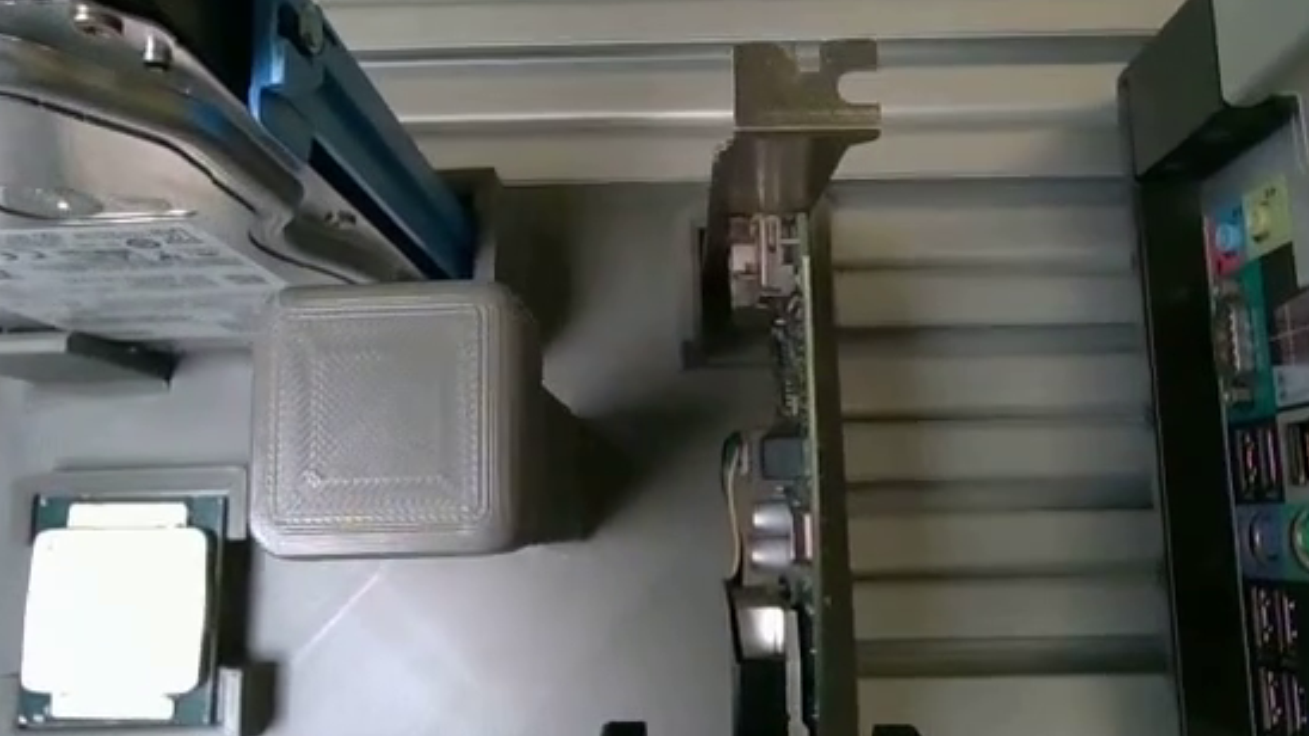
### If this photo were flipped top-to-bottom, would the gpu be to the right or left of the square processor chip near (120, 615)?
right

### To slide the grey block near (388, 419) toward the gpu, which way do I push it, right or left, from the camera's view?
right

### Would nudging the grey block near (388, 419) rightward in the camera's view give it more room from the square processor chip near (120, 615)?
yes

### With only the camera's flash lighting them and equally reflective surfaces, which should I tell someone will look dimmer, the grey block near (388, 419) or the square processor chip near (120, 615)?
the square processor chip

